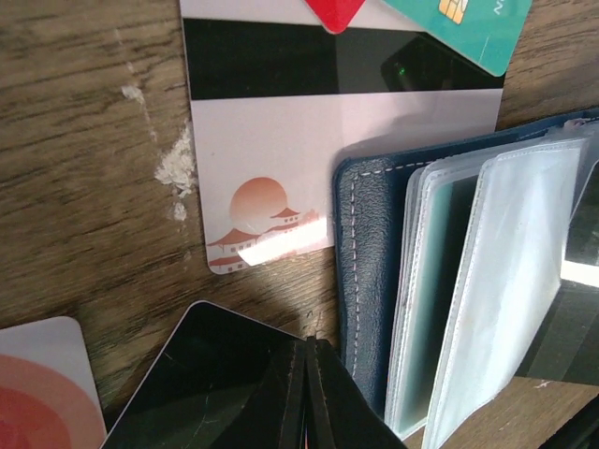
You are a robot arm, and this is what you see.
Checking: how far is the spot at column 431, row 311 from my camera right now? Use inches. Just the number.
4
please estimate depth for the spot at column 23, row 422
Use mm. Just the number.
67
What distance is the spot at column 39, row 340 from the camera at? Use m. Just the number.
0.06
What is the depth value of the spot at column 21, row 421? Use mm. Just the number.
67
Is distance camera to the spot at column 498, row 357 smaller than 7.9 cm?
No
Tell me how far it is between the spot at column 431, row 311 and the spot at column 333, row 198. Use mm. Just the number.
40
